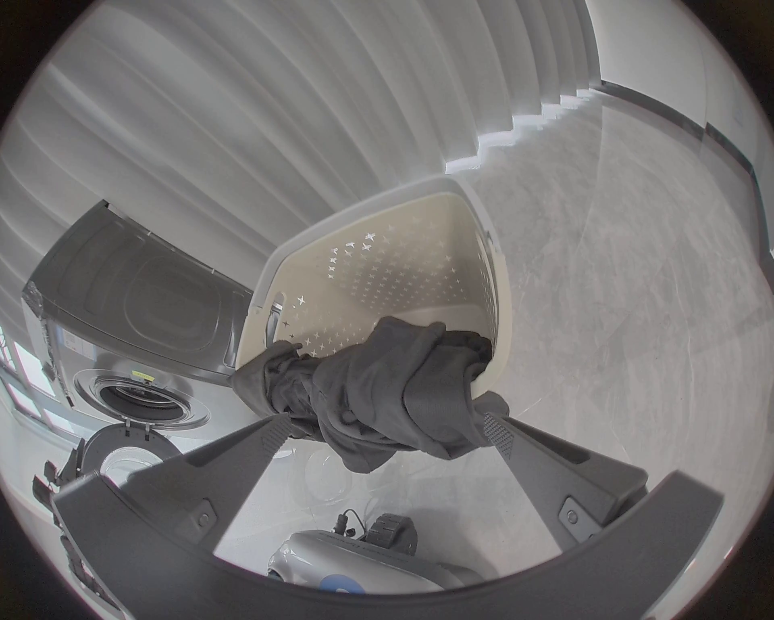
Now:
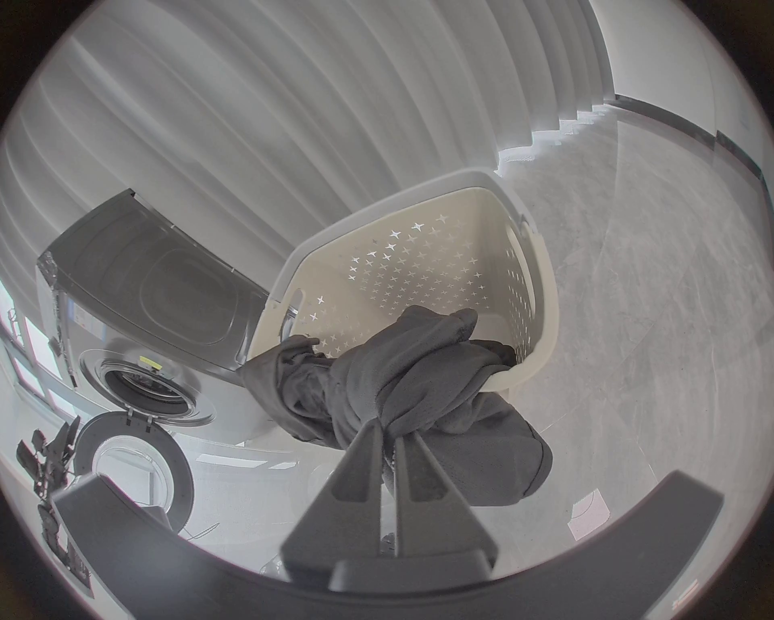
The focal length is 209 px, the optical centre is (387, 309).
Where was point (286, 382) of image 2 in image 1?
[274, 390]
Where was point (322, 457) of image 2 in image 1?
[316, 446]
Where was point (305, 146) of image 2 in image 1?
[278, 141]
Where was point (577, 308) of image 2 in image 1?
[552, 299]
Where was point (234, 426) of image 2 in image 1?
[229, 424]
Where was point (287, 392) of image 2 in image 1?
[276, 399]
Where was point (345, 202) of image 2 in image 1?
[321, 193]
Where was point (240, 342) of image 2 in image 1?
[227, 342]
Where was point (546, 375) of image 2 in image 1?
[521, 363]
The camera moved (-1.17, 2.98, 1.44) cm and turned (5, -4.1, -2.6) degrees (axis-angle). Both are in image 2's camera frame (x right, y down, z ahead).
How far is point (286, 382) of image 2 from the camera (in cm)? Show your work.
In image 1: (274, 390)
Lens distortion: too large to triangulate
Depth ≈ 21.2 cm
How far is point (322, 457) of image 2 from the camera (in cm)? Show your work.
In image 1: (316, 446)
Lens distortion: too large to triangulate
Depth ≈ 51.8 cm
